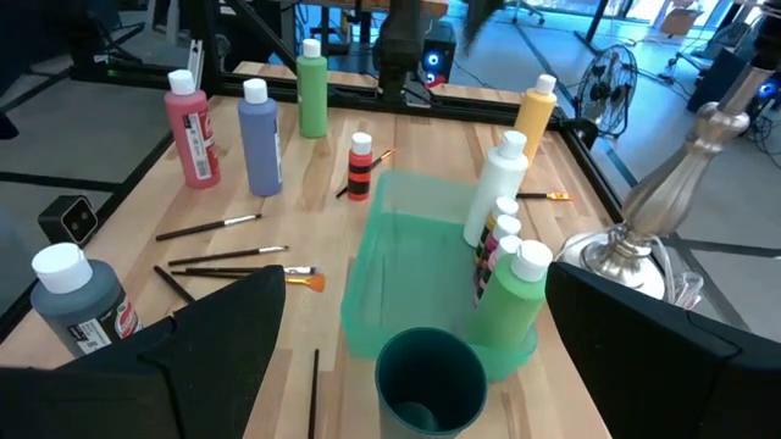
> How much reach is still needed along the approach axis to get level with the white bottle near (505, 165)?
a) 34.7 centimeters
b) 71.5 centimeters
a)
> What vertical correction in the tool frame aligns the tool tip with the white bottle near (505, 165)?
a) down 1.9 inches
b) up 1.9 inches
a)
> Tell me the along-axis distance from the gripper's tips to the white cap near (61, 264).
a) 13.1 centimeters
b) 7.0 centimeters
a)
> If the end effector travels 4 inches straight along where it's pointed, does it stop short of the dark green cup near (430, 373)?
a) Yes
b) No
a)
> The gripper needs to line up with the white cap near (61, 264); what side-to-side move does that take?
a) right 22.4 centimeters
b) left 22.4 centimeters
b)
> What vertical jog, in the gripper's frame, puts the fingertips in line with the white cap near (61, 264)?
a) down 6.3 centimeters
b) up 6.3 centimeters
a)
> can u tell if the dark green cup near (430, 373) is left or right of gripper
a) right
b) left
a)
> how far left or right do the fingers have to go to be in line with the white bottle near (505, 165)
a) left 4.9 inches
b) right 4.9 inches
b)
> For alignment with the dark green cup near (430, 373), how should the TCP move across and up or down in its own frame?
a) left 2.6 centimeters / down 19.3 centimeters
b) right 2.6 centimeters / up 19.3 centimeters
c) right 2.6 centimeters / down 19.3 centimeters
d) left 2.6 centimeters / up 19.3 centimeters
c)
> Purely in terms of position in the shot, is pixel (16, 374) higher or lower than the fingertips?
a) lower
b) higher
a)
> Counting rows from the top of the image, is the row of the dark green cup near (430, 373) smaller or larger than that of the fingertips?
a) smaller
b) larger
b)
